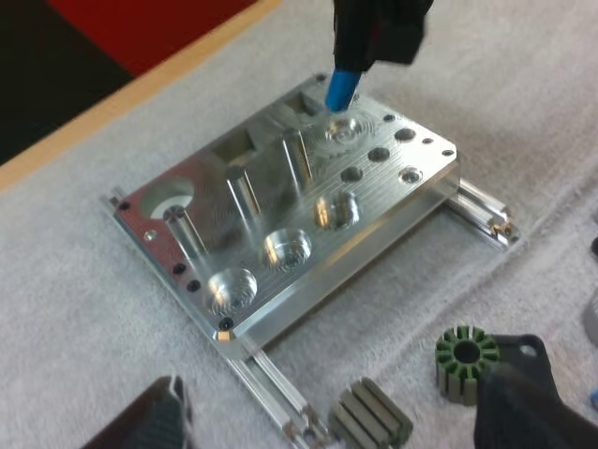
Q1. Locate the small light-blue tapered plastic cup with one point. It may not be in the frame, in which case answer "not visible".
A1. not visible

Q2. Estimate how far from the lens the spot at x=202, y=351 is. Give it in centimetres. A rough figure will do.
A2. 44

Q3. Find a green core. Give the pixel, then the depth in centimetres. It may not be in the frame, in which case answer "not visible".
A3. x=467, y=360, 36 cm

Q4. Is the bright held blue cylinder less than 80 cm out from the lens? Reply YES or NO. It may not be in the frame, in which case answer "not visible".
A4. YES.

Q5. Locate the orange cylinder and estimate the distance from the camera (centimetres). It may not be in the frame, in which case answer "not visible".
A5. not visible

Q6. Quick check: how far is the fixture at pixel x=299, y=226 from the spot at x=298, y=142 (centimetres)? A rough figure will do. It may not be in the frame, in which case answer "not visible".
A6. 6

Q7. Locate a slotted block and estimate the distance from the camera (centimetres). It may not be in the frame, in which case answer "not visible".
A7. x=374, y=416, 35 cm

